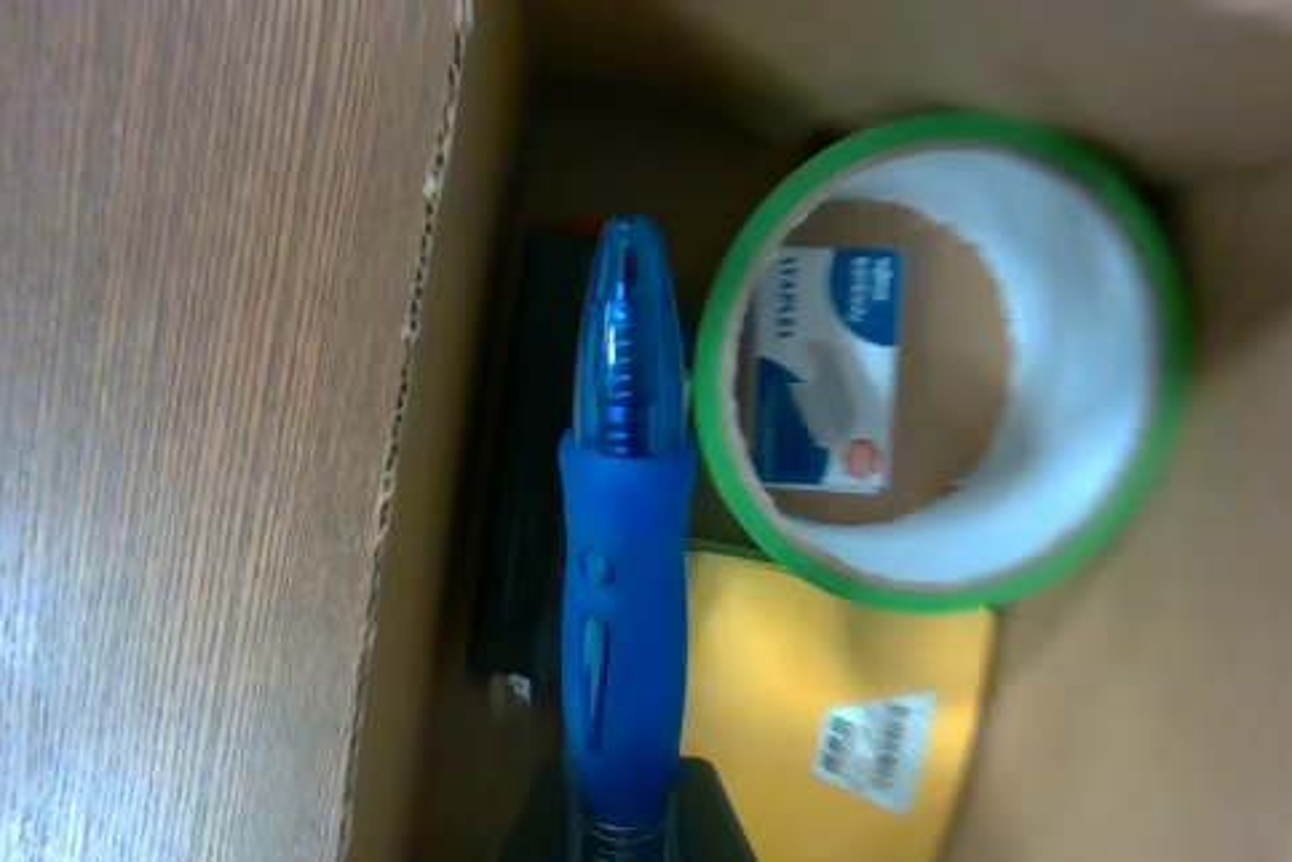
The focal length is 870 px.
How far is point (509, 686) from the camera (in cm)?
18.2
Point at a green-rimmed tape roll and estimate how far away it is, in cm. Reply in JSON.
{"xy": [1055, 223], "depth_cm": 16.4}
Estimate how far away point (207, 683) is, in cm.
20.8
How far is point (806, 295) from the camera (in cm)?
18.5
